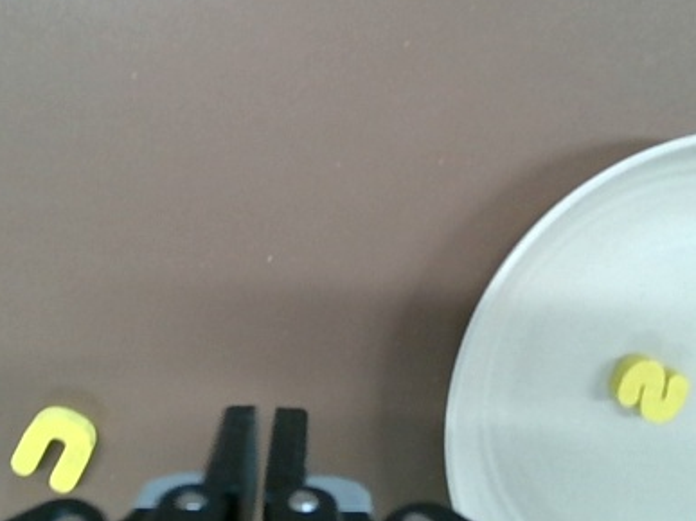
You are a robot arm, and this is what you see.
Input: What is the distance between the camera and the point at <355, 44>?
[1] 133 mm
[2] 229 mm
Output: [2] 229 mm
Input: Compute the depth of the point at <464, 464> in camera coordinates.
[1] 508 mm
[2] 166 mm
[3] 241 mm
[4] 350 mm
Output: [3] 241 mm
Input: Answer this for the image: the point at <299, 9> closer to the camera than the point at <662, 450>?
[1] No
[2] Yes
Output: [2] Yes
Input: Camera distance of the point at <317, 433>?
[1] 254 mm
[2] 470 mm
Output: [1] 254 mm
